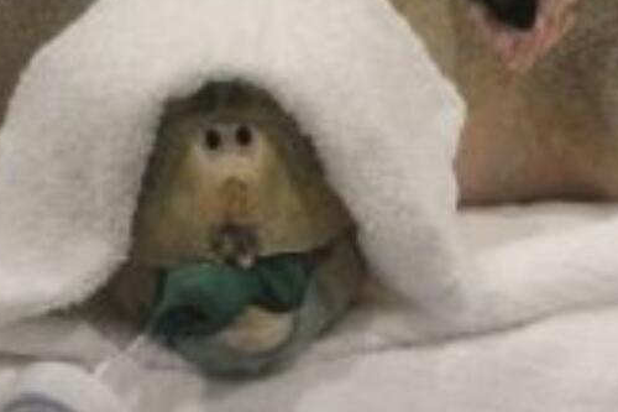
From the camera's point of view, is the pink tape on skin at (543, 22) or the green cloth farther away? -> pink tape on skin
